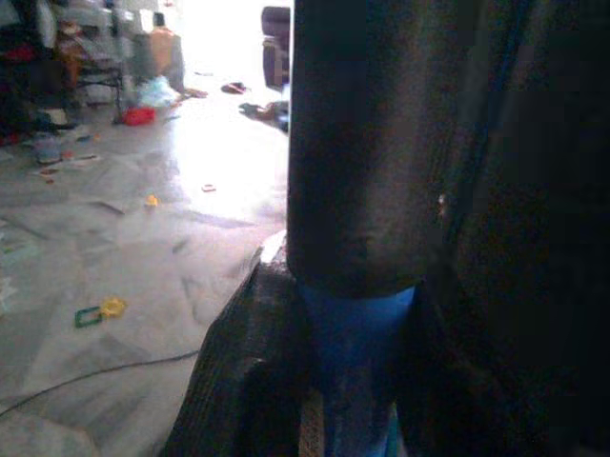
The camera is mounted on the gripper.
<question>How far is pixel column 433, row 294 from where the picture was taken?
a: 0.030 metres
b: 0.065 metres</question>
<answer>b</answer>
<question>Going by depth from the camera, is pixel column 84, row 415 the nearer one relative to pixel column 324, row 291?
a: Yes
b: No</question>
<answer>b</answer>
<question>what depth is pixel column 397, row 304 at
a: 0.029 metres
b: 0.065 metres
c: 0.043 metres</question>
<answer>b</answer>
<question>Pixel column 513, row 52 — depth?
a: 0.564 metres
b: 0.326 metres</question>
<answer>a</answer>
<question>Give me the range from the camera to pixel column 488, row 165.
a: 0.309 metres
b: 1.358 metres
c: 0.647 metres
d: 2.848 metres</question>
<answer>c</answer>
<question>i need the depth for pixel column 244, row 285
a: 0.031 metres
b: 0.021 metres
c: 0.069 metres
d: 0.046 metres</question>
<answer>c</answer>
<question>how far pixel column 244, row 285 from pixel column 324, row 291
Give it in meters.</question>
<answer>0.015 metres.</answer>
